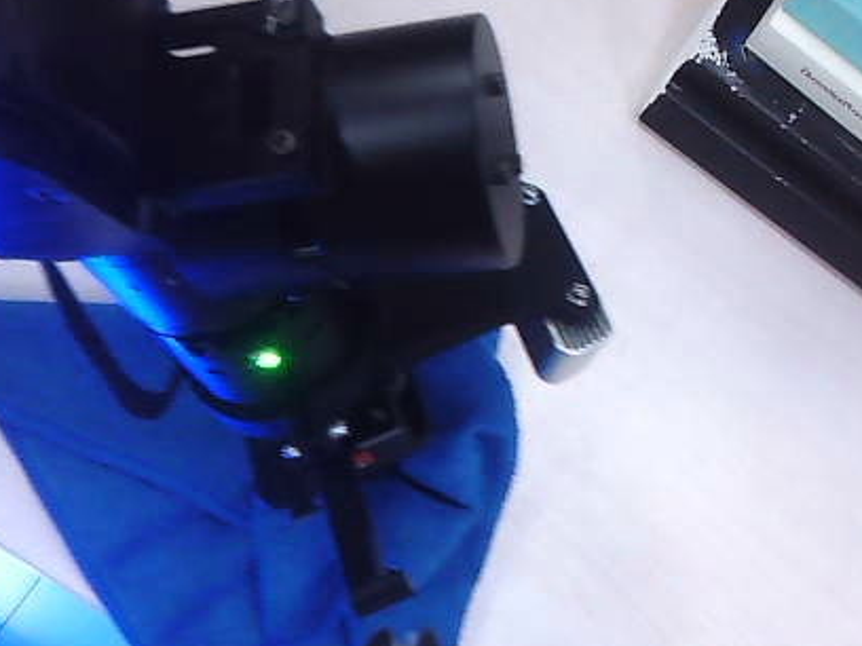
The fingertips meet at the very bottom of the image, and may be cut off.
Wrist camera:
The approach depth from the fingertips to the rag at (144,528) is about 7.5 inches.
